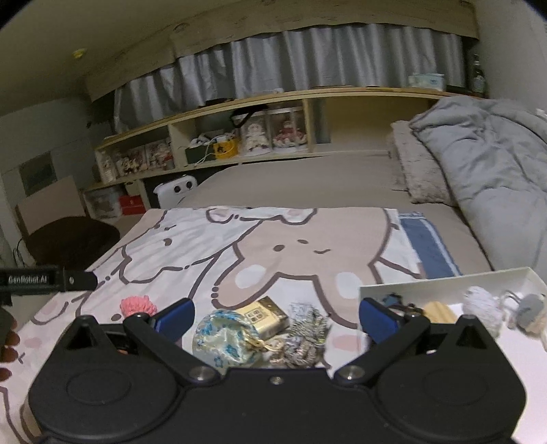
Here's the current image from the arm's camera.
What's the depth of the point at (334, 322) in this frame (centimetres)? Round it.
33 centimetres.
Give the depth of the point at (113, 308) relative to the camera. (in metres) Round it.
Looks like 0.38 metres.
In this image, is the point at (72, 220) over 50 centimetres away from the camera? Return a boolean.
True
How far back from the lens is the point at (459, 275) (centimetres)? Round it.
36 centimetres or so.
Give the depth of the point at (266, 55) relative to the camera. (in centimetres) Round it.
I'd estimate 114 centimetres.
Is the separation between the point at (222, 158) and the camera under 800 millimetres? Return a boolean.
False
